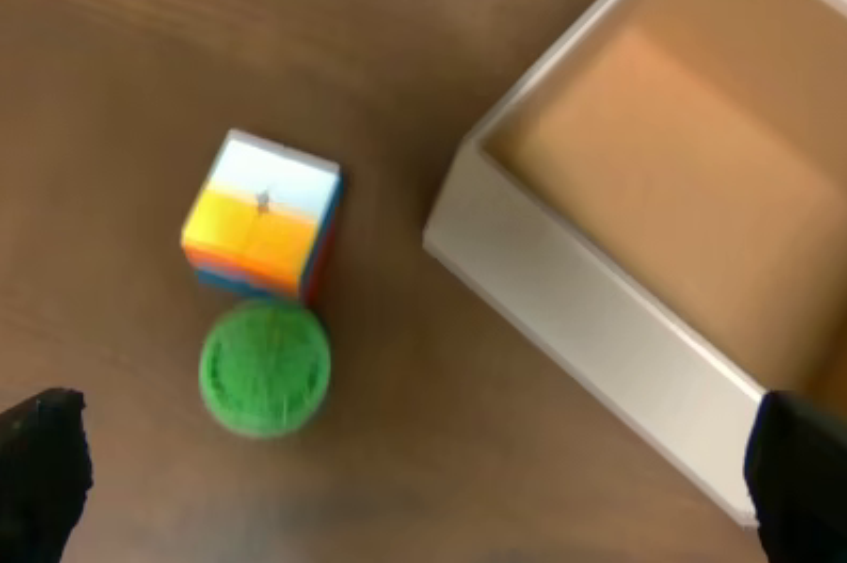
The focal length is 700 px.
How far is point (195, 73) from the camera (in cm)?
35.3
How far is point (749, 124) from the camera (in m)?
0.38
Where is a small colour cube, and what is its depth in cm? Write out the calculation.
Pixel: (259, 224)
Endpoints: (198, 197), (325, 240)
Size in pixels = √((325 - 198)² + (240 - 197)²) = 134 px
Real size ≈ 5.3 cm
Depth = focal length × real size / size in pixels = 700 × 5.3 / 134 = 27.7 cm
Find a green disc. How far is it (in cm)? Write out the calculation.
Pixel: (267, 355)
Endpoints: (264, 299), (264, 436)
Size in pixels = 436 - 299 = 137 px
Real size ≈ 5.3 cm
Depth = focal length × real size / size in pixels = 700 × 5.3 / 137 = 27.1 cm
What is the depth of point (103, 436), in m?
0.28
